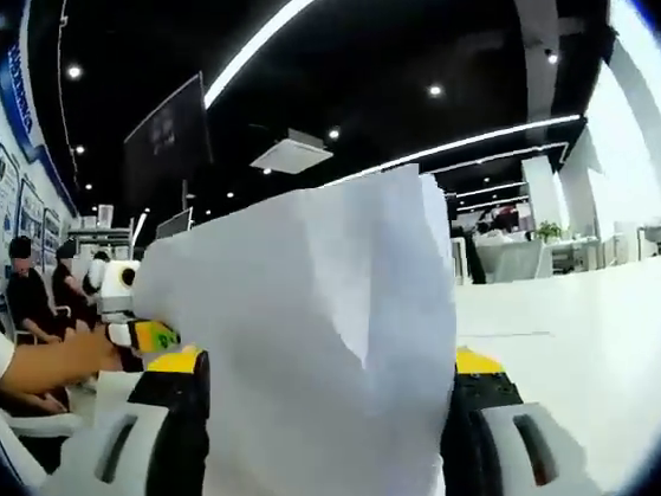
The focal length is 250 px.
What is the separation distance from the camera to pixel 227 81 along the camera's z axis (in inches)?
67.21

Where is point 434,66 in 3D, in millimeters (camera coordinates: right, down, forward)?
(1153, -1964, 2014)

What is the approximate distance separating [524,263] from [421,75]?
2.387 meters

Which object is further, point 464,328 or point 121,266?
point 464,328

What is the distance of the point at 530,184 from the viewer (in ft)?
13.143

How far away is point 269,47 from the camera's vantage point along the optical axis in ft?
5.648

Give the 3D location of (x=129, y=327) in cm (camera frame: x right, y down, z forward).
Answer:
(-19.3, 7.8, 17.4)

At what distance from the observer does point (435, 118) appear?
3.084 metres

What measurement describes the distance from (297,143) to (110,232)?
372.1 cm

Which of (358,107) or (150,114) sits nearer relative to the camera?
(150,114)

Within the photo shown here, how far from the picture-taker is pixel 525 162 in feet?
13.194

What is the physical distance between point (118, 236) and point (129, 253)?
43.1 centimetres

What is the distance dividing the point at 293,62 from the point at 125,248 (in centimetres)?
415.5

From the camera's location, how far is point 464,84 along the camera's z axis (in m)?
2.236

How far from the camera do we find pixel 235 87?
220.5cm

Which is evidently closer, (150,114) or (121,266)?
(121,266)

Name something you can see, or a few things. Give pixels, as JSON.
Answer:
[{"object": "white bench", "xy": [584, 334]}]

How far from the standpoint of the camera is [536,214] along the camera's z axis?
3.966 meters
